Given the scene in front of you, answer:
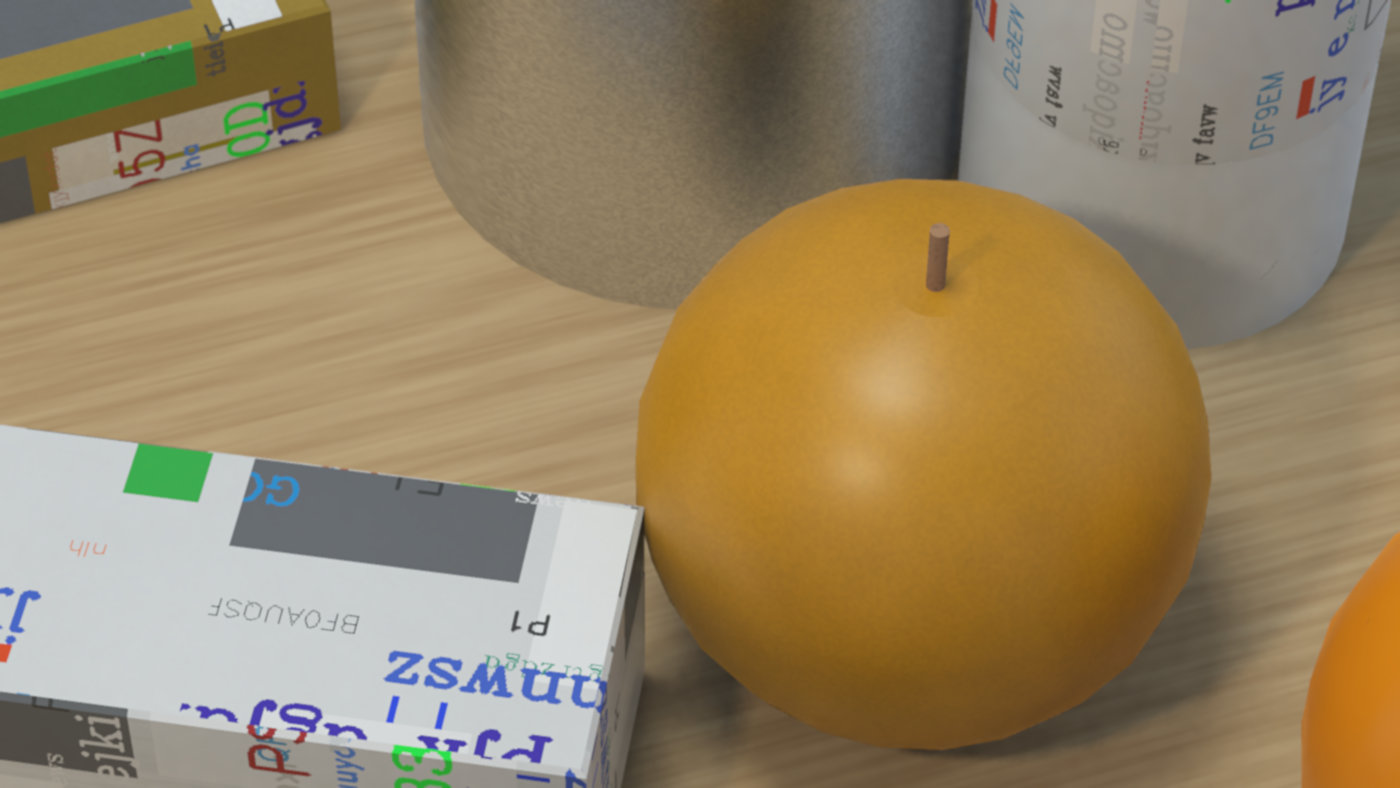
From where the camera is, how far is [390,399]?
1.918 ft

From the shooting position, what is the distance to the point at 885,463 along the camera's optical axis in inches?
19.45

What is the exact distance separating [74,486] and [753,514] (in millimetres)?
93

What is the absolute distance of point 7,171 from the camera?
599mm

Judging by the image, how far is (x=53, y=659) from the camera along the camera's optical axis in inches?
19.93

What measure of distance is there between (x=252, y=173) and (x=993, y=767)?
157mm

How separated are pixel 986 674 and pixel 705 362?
0.054m

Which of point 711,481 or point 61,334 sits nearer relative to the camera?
point 711,481

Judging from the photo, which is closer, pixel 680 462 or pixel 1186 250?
pixel 680 462

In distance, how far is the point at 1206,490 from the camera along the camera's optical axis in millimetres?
522

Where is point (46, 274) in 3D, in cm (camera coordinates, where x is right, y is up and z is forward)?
(-9.9, 1.8, 60.0)

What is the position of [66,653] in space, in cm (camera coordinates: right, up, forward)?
(-8.1, -3.3, 50.7)

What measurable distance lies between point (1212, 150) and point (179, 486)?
15.3 centimetres

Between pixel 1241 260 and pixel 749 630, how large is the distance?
11.3 centimetres

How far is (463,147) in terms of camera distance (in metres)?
0.595

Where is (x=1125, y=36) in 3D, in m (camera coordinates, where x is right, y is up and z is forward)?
(0.059, 0.049, 0.546)

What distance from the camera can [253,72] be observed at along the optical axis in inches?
23.75

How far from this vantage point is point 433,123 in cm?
60.4

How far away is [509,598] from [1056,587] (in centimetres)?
7.1

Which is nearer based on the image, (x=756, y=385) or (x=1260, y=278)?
(x=756, y=385)

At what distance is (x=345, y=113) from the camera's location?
62.3 centimetres
